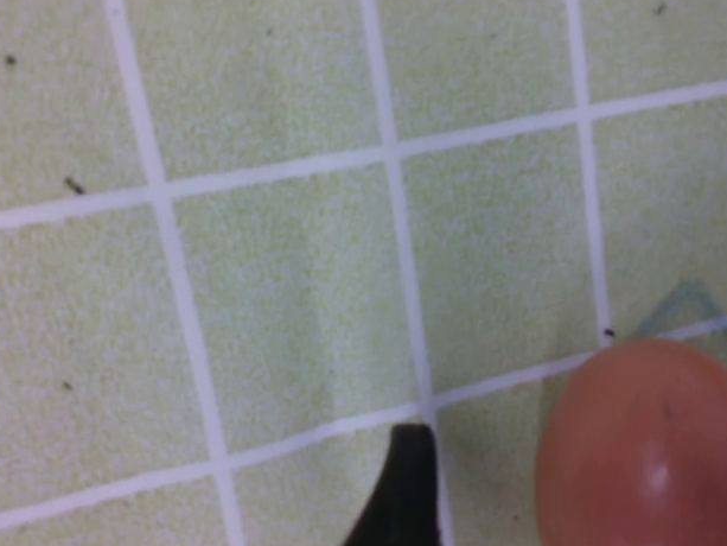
1. Give the depth of the spot at (x=552, y=217) relative to the camera. Report lengths in centimeters. Just the number.
14.3
2. Distance of the egg at (x=644, y=454) relative to the spot at (x=295, y=202), in centimeters? Just the number.
7.1
3. I'd like to know which is nearer the camera: the spot at (x=307, y=77) or the tray at (x=687, y=304).
spot at (x=307, y=77)
